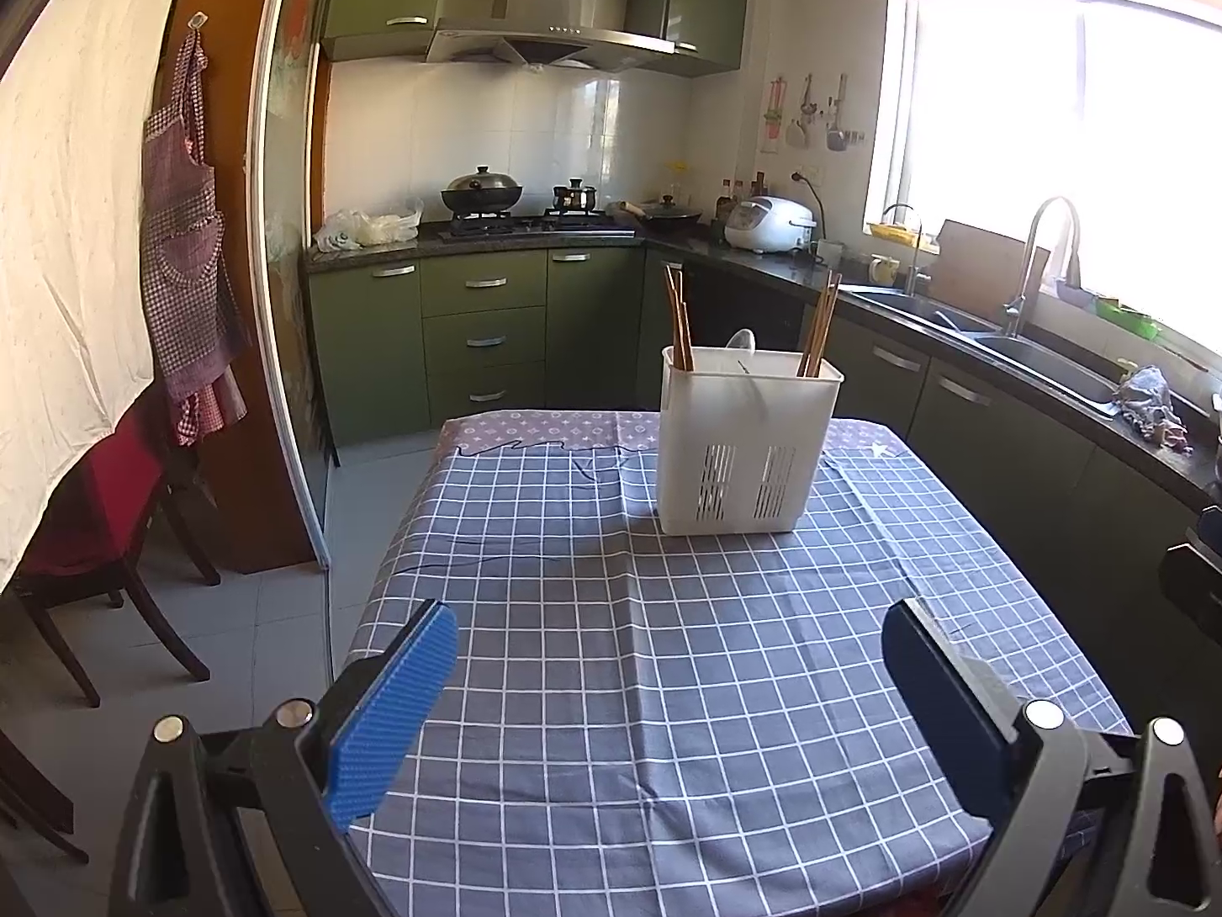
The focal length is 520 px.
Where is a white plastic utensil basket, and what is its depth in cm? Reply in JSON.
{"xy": [740, 422], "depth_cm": 40.6}
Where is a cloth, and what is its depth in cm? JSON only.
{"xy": [670, 741], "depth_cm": 28.5}
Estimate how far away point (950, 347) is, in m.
0.918
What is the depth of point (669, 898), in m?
0.194
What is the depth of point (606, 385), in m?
2.164
